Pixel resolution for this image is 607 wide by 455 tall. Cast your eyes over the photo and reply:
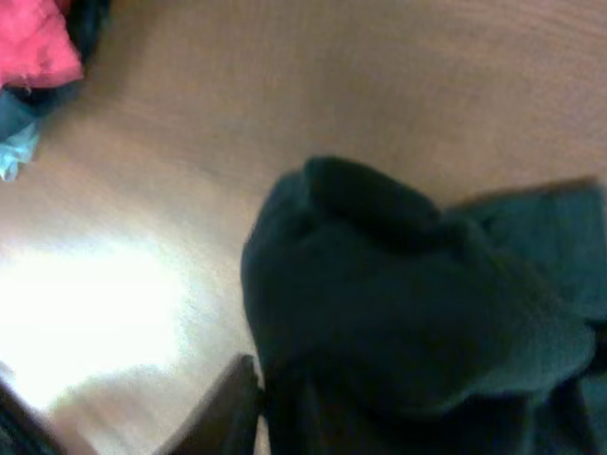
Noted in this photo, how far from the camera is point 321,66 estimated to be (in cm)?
31.6

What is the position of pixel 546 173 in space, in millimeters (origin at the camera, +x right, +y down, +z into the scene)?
(146, -32, 256)

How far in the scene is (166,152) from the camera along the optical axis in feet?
1.20

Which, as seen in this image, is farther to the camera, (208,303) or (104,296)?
(104,296)

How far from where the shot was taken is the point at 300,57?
12.73 inches

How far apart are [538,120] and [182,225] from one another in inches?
10.76

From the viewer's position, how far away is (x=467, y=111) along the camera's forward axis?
0.28 m

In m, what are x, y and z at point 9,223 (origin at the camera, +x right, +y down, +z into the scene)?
(-0.335, -0.005, 0.442)

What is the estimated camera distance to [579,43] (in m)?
0.26

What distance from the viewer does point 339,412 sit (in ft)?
0.22

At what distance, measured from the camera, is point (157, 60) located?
37.8 centimetres

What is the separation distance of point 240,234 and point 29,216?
0.27 meters

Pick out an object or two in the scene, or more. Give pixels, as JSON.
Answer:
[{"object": "clothes", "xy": [406, 291]}]

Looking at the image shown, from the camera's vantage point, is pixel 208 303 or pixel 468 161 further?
pixel 208 303

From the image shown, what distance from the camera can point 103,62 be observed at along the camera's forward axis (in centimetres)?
40.6

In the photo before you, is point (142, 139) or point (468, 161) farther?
point (142, 139)

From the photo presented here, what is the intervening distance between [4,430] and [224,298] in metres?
0.29

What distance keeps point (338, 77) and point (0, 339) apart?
1.487 feet
